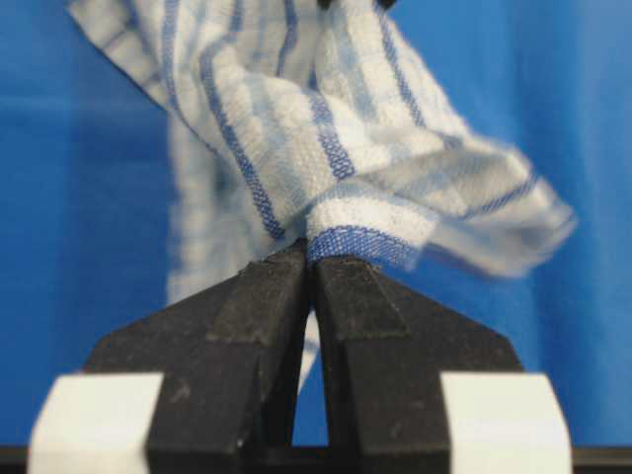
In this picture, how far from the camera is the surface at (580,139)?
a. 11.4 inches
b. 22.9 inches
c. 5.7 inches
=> a
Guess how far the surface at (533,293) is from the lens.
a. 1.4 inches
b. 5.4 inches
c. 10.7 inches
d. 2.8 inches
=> c
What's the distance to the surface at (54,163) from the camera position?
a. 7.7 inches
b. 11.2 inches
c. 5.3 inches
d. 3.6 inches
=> b
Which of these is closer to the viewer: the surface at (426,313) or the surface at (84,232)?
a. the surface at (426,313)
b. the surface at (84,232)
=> a
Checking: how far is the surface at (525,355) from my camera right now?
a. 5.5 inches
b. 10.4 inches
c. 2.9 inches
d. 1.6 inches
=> b
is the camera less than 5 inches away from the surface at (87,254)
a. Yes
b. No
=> b
